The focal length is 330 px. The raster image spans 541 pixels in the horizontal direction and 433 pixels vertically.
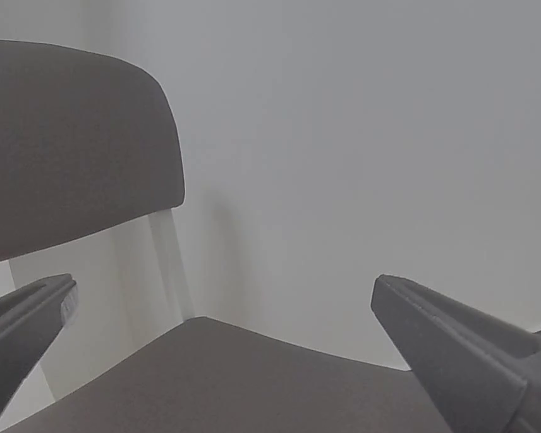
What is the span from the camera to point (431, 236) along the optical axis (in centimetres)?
64.5

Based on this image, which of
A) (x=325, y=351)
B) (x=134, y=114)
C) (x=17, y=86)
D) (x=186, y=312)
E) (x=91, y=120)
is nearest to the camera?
(x=17, y=86)

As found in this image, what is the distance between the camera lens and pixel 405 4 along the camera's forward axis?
491mm

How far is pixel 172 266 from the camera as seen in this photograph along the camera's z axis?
0.45 m

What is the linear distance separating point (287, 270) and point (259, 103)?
0.32m

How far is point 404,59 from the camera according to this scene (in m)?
0.53

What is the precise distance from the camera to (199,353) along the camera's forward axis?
0.39 m

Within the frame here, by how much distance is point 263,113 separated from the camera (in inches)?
21.76

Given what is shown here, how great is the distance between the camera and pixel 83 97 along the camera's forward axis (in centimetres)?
28.8

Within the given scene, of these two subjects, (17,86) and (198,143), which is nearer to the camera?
(17,86)

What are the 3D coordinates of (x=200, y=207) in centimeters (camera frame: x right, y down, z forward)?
(-13.1, -1.5, 60.9)

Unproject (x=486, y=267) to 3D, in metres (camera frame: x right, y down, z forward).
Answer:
(0.471, 0.134, 0.679)

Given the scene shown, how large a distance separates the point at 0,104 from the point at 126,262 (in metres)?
0.48

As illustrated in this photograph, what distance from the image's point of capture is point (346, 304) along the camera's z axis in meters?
0.69

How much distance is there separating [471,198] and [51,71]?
733 mm

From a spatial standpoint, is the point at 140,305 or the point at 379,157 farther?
the point at 140,305

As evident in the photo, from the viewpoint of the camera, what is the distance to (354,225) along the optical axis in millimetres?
630

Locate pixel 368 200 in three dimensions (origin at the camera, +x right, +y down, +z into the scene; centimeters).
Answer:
(18.3, -2.6, 61.3)

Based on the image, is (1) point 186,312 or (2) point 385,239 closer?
(1) point 186,312

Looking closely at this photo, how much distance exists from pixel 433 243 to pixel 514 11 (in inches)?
19.47

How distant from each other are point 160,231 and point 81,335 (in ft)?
0.86

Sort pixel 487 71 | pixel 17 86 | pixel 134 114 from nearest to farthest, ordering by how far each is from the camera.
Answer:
1. pixel 17 86
2. pixel 134 114
3. pixel 487 71

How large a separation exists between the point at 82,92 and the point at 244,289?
19.31 inches
